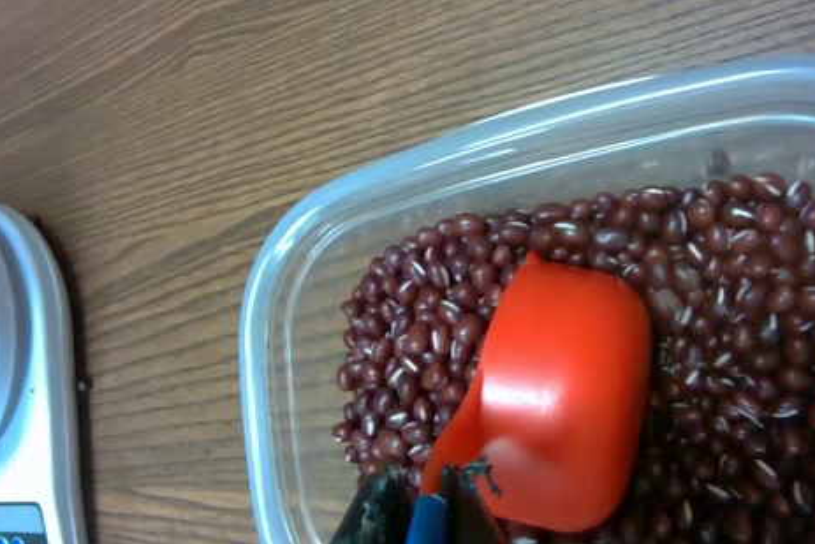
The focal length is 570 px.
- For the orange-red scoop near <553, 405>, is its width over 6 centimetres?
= No.
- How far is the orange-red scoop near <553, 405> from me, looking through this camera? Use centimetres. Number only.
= 12.6
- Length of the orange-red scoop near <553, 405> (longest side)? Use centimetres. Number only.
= 6.1
